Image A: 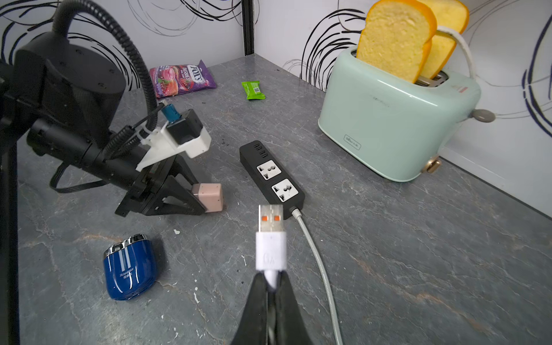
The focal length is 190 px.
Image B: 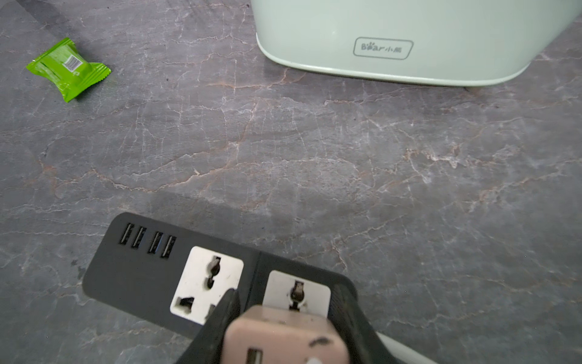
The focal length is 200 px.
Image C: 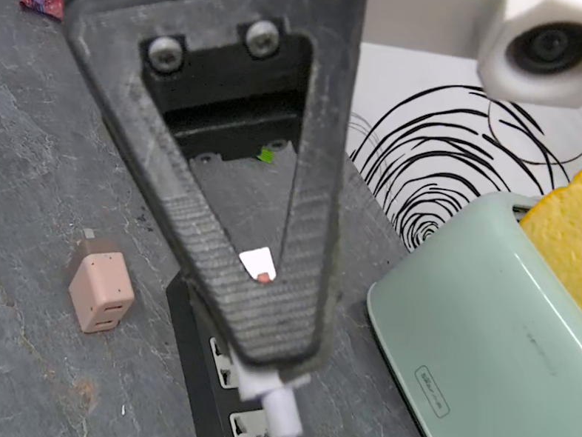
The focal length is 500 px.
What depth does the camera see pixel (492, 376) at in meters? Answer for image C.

Roughly 0.382 meters.

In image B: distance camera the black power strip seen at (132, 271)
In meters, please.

Roughly 0.121 meters.

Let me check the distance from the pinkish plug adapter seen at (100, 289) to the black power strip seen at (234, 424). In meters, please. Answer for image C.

Roughly 0.114 meters.

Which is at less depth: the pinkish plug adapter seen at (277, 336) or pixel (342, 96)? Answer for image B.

The pinkish plug adapter seen at (277, 336).

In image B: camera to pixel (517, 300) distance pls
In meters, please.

Roughly 0.122 meters.

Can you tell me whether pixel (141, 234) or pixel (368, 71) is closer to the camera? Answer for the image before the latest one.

Pixel (141, 234).

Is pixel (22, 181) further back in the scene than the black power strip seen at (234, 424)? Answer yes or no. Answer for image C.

Yes.

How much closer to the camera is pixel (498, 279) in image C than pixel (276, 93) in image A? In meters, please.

0.189 meters.

